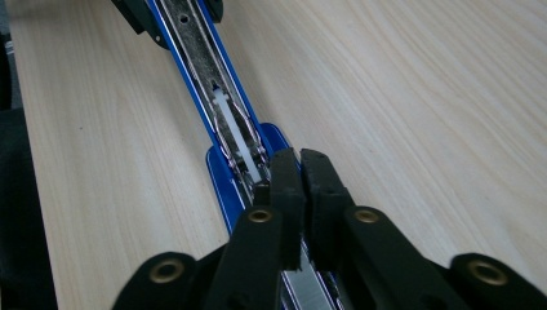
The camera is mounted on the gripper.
**From the camera's point of view, which is nearer: point <178, 222> or point <173, 38>?**
Point <173, 38>.

**From the camera's point of view, which is nearer: point <107, 48> or the stapler at <213, 83>?**
The stapler at <213, 83>.

**From the camera's point of view, which is nearer: point <443, 144> or point <112, 71>?**
Point <443, 144>.

